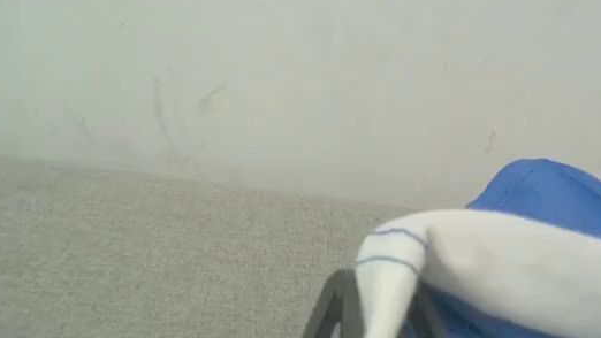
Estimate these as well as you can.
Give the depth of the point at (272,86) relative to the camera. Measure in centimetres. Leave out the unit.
43.8

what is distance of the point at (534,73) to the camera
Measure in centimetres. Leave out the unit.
41.7

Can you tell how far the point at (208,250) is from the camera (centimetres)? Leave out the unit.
28.1

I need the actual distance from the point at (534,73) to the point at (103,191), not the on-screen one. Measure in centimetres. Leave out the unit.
30.9

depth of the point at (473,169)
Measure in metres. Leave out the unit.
0.460

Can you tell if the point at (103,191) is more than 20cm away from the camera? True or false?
true

